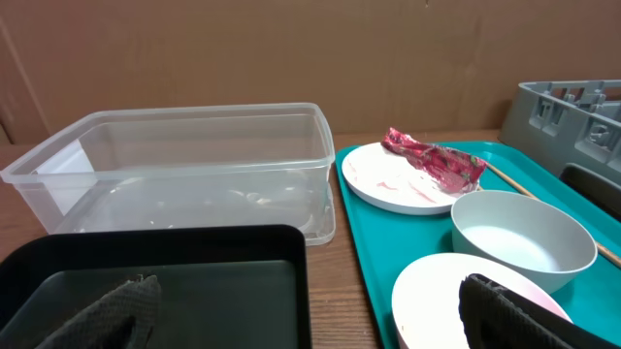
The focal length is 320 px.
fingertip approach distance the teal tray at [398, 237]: 21.9cm
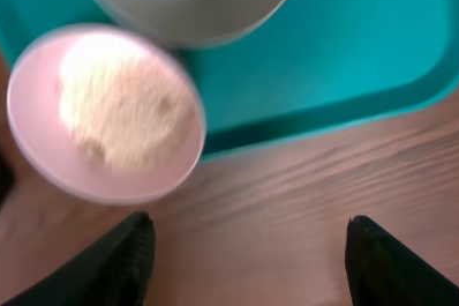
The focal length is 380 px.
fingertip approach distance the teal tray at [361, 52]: 17.4cm
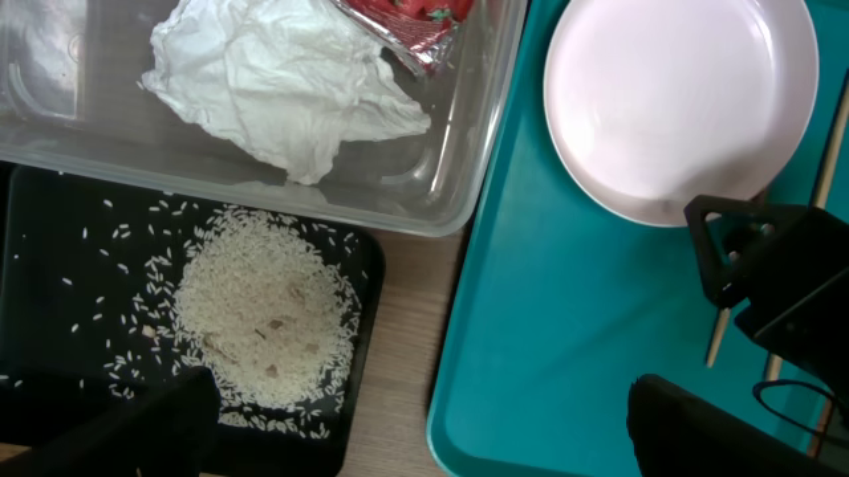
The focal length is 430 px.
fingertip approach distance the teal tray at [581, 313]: 19.8cm
